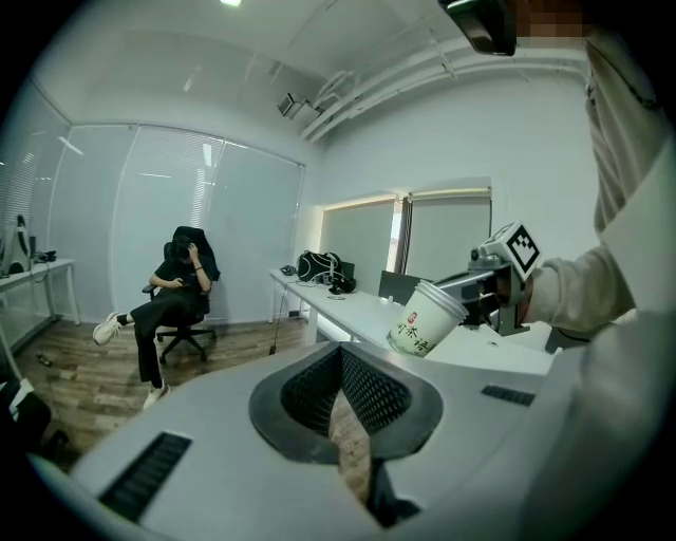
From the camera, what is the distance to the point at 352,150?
1801mm

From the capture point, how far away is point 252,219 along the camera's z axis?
184.2 centimetres

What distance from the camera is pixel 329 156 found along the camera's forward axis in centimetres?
216.7

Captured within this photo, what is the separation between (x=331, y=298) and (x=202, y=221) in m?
1.704

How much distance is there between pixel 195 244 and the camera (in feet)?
4.211

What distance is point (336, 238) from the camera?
213.4cm

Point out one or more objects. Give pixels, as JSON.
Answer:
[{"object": "seated person", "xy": [173, 296]}]

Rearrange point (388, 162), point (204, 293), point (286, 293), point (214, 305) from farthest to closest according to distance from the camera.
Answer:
point (286, 293) → point (214, 305) → point (388, 162) → point (204, 293)

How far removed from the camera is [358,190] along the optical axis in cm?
171.5

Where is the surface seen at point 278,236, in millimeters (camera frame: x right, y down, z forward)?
(-791, -446, 2081)

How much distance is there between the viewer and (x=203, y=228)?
4.903 ft

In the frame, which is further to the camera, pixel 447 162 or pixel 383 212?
pixel 383 212

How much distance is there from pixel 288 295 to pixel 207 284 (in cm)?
128.0

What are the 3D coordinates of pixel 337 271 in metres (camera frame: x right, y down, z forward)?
(0.013, 0.025, 1.731)

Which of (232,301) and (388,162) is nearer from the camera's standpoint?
(388,162)

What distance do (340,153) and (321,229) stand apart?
3.789 feet

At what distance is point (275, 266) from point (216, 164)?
1516 mm

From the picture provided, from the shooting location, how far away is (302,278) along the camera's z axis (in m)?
1.671
